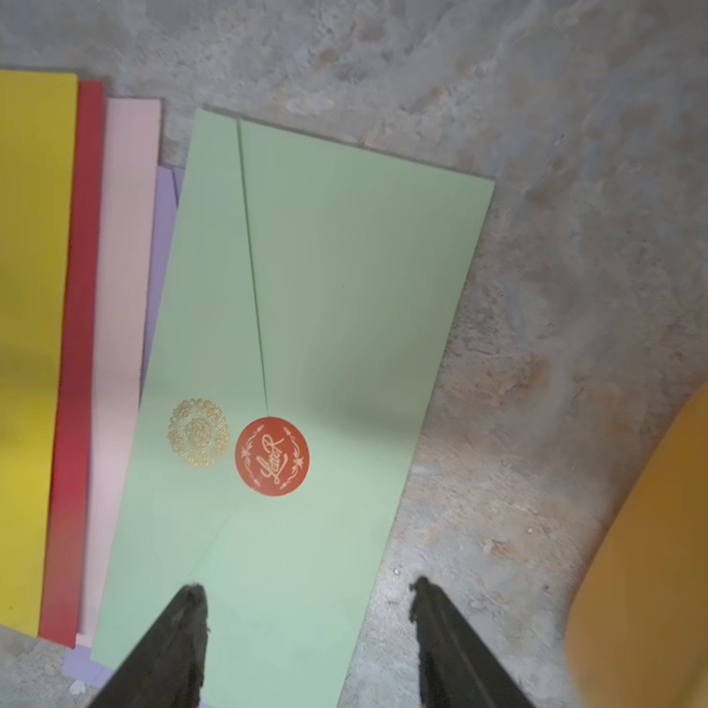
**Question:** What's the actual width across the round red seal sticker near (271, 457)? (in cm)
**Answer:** About 3.1 cm.

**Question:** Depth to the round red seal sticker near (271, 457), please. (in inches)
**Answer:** It's about 6.5 in away.

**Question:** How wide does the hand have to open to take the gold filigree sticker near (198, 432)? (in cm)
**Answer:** 2.7 cm or so.

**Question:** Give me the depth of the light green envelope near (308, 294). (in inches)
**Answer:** The light green envelope near (308, 294) sits about 6.1 in away.

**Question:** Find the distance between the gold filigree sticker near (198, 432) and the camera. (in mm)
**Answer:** That's 169 mm.

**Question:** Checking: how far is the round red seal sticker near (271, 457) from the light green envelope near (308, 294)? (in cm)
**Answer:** 6.4 cm or so.

